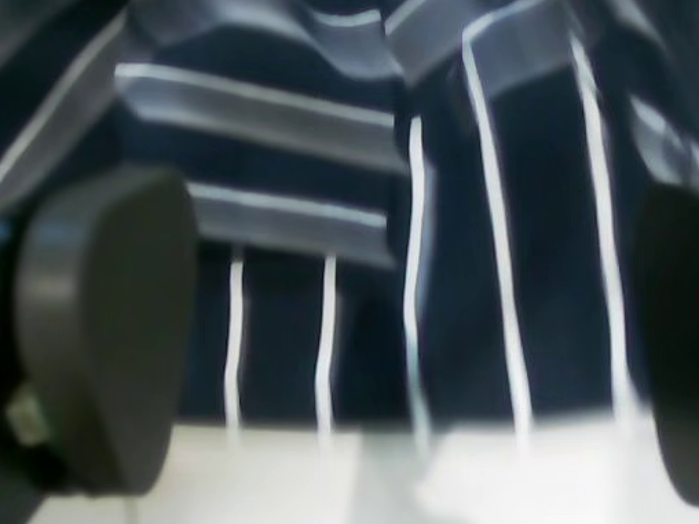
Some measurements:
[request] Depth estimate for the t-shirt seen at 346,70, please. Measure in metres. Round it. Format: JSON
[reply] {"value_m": 0.21}
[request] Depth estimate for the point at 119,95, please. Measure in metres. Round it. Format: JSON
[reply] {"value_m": 0.23}
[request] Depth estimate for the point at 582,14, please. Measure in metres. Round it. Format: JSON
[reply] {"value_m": 0.20}
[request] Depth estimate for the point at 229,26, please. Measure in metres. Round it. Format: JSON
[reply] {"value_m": 0.22}
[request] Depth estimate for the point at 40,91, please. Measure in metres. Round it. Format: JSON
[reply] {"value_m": 0.23}
